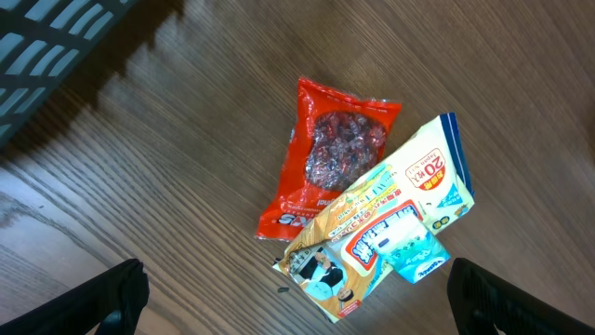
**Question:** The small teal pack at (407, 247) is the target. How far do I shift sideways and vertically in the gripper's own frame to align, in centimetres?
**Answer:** Move the gripper 10.8 centimetres right and 12.7 centimetres down.

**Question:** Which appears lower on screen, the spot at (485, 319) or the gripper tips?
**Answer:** In the photo, the spot at (485, 319) appears lower than the gripper tips.

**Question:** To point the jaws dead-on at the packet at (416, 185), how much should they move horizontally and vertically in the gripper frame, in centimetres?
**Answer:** The sideways and vertical offset from the gripper's axis to the packet at (416, 185) is 11.1 centimetres right and 6.8 centimetres down.

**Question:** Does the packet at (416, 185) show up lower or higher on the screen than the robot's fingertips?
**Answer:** The packet at (416, 185) is higher in the frame.

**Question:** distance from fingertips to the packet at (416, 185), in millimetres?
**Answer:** Roughly 220 millimetres.

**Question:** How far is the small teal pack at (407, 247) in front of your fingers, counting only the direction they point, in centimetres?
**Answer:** Close to 16.1 centimetres.

